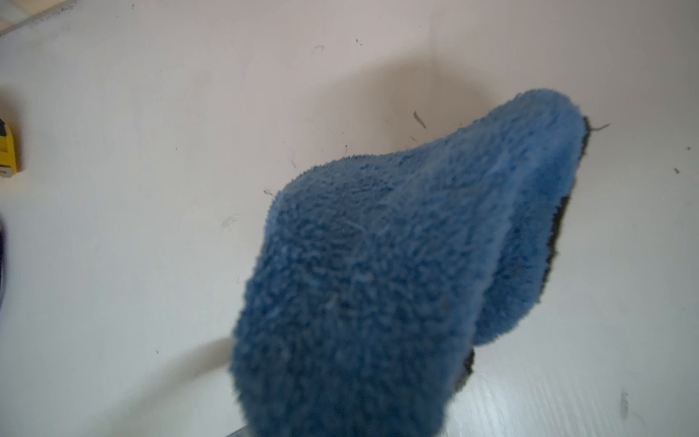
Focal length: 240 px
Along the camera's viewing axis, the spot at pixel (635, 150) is 15.2 cm out.
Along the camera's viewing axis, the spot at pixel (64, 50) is 21.9 cm out.
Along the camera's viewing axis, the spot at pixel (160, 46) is 20.6 cm out.
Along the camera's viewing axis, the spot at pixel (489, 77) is 17.0 cm out.
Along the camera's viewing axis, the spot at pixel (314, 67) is 18.7 cm out.
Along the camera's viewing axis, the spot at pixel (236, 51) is 19.7 cm out.
